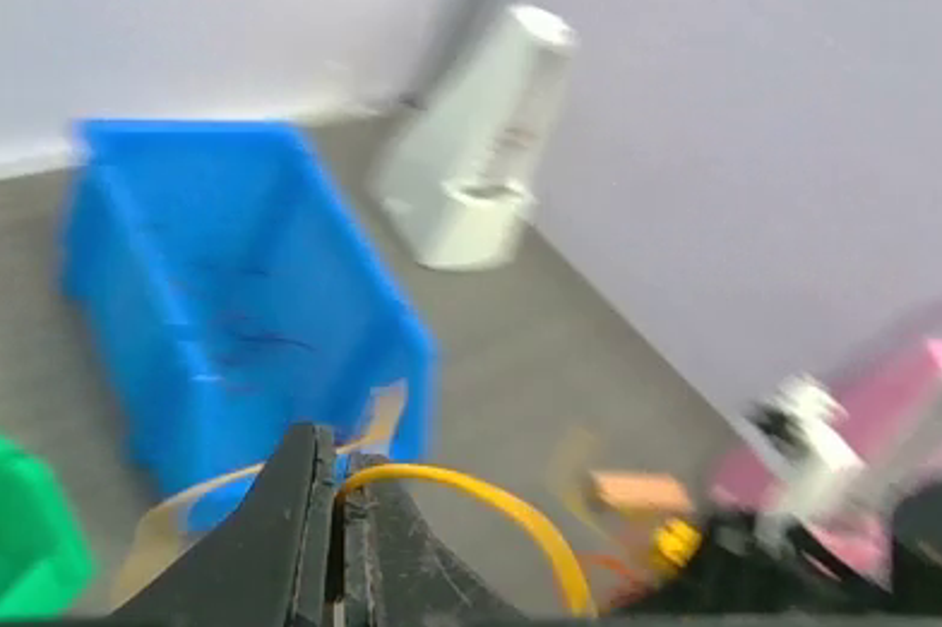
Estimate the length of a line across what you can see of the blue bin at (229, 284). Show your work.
True size ~ 19.0 cm
Edge pixels: (84, 314), (386, 269)
Size in pixels = sqrt((386 - 84)**2 + (314 - 269)**2) = 305 px
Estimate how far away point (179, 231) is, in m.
0.71
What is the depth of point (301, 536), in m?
0.10
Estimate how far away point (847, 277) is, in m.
0.81
